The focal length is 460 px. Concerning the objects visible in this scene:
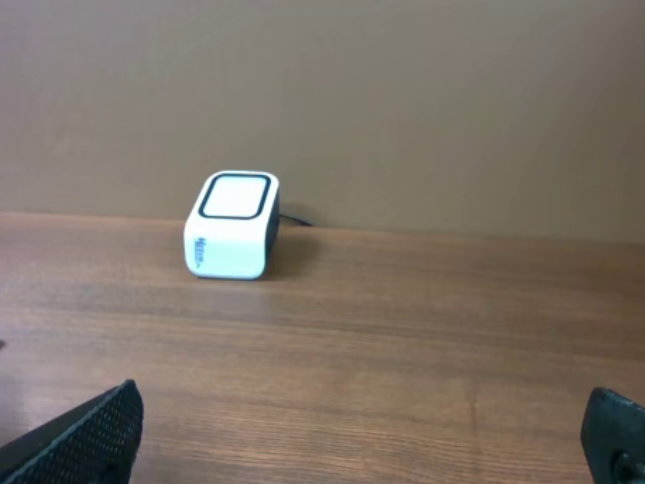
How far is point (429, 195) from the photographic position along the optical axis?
59.8cm

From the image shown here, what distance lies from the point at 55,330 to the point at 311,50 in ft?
1.31

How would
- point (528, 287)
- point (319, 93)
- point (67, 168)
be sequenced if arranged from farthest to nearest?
point (67, 168) → point (319, 93) → point (528, 287)

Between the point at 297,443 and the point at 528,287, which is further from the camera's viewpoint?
the point at 528,287

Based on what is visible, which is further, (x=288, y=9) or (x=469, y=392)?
(x=288, y=9)

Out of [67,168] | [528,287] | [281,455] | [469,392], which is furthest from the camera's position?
[67,168]

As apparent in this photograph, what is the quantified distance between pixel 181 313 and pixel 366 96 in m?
0.33

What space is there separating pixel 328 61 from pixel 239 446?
428mm

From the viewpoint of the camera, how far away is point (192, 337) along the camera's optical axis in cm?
42.2

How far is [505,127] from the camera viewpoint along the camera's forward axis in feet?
1.78

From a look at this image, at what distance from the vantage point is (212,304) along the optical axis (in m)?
0.47

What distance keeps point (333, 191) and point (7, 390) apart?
15.72 inches

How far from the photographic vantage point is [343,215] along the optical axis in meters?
0.63

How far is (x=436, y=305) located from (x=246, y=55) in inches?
14.54

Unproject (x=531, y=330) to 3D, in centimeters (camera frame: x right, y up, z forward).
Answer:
(19.7, -8.4, 41.6)

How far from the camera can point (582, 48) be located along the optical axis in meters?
0.49

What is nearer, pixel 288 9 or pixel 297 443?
pixel 297 443

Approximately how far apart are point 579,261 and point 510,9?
0.31m

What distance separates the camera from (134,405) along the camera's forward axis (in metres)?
0.10

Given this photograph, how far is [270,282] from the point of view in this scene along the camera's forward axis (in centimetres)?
50.7

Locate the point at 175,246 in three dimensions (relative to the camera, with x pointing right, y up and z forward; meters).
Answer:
(-0.183, -0.005, 0.593)

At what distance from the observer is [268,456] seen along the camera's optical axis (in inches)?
11.94

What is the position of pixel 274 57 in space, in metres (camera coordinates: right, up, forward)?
(-0.056, 0.221, 0.554)
